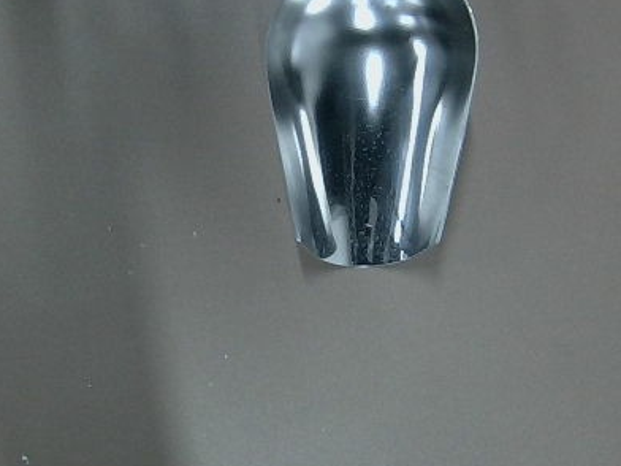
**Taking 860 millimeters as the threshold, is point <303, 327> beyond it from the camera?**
no

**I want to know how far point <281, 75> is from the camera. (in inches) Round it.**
Depth: 14 inches.

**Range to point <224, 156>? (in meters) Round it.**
That's 0.37 meters.

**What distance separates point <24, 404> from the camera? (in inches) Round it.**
That's 14 inches.

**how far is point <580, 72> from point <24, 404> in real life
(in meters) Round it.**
My estimate is 0.33 meters.

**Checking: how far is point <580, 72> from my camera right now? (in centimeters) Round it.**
The depth is 38 centimeters.

